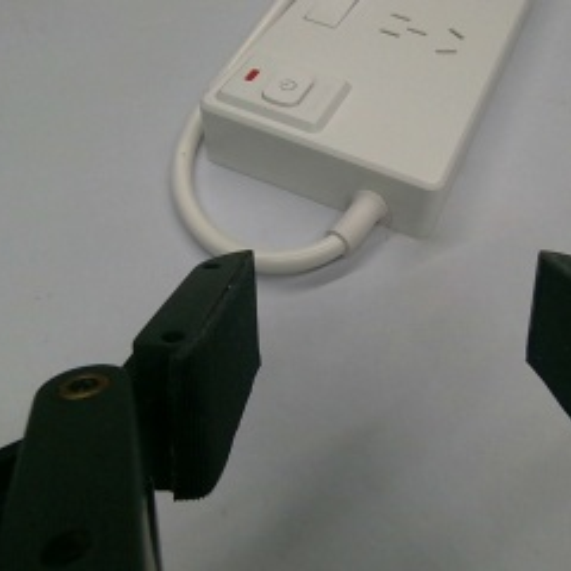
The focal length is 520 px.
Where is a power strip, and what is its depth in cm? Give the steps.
Location: (341, 110)
Endpoints: (259, 38), (475, 121)
Span in the image = sqrt((475 - 259)^2 + (121 - 38)^2) = 231 px
Real span ≈ 8.6 cm
Distance from the camera = focal length * real span / span in the image = 520 * 8.6 / 231 = 19.4 cm
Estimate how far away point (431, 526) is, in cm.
13.1
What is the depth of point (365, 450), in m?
0.139
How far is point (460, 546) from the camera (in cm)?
12.9
